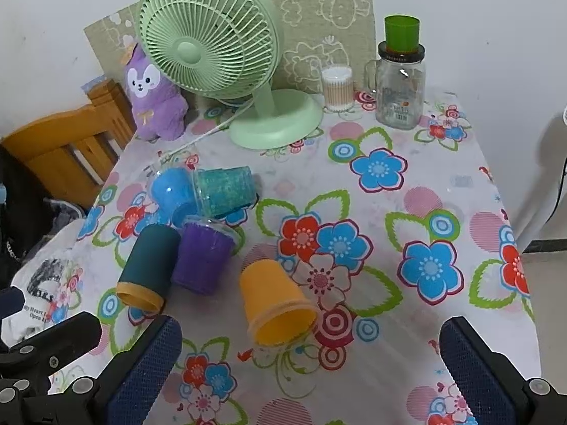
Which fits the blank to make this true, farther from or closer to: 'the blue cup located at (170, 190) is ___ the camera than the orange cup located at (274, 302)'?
farther from
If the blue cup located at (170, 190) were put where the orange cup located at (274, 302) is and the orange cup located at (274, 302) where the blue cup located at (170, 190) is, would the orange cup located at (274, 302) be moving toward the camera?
no
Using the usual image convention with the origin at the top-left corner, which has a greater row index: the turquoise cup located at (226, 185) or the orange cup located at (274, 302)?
the orange cup
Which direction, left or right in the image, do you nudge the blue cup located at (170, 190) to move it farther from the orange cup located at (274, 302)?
left
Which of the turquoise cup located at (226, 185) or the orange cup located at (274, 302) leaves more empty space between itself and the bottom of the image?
the turquoise cup
